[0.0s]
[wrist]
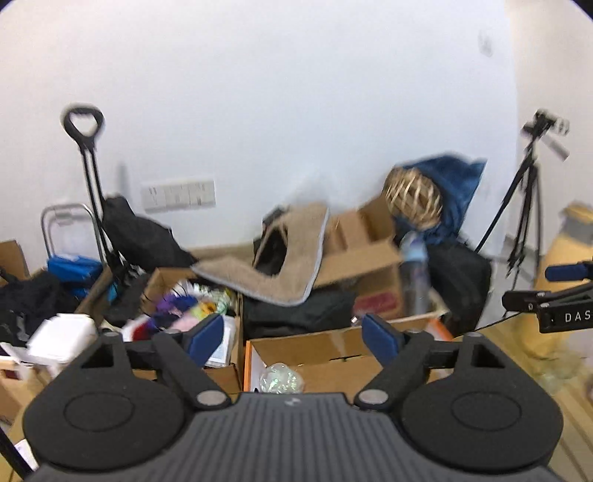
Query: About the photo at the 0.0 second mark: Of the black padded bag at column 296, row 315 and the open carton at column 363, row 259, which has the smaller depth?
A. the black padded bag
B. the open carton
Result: A
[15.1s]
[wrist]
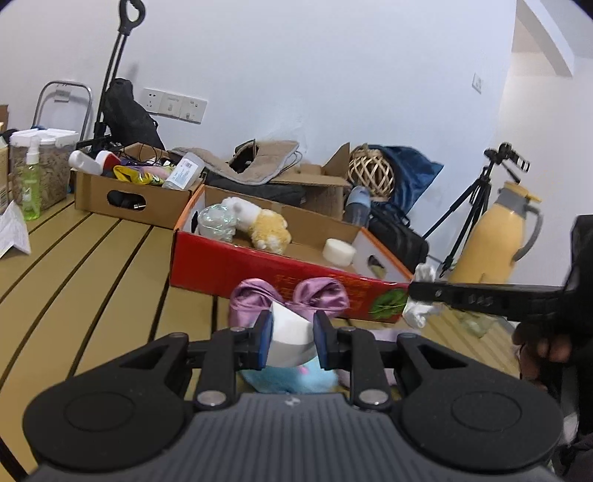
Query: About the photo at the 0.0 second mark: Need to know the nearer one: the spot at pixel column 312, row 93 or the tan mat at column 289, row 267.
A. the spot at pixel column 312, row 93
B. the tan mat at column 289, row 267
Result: B
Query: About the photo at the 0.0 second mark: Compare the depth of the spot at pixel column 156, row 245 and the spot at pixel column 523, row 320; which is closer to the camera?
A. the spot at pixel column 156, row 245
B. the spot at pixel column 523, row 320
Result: B
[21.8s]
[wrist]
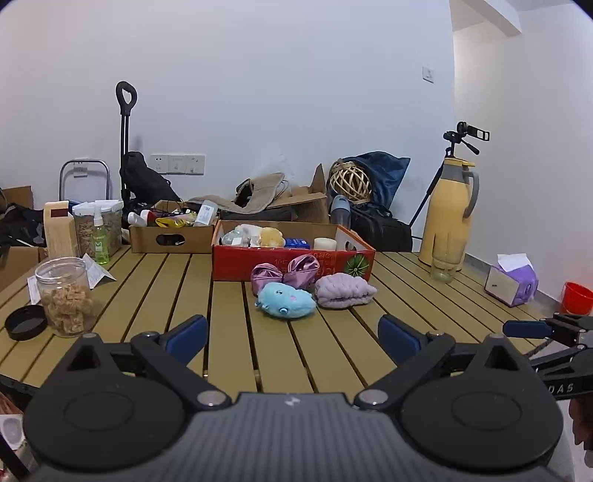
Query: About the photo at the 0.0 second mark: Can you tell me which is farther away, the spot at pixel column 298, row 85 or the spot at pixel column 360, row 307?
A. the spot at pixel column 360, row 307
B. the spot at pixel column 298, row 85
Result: B
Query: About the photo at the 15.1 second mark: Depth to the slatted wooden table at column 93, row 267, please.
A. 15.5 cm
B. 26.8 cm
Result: B
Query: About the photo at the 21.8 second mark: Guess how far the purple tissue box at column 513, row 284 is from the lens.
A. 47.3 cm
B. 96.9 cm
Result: A
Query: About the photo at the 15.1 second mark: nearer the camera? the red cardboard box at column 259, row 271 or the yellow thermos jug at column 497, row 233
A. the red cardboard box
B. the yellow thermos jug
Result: A
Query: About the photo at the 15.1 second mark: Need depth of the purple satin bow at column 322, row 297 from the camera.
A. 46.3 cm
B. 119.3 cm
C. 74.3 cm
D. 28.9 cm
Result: D
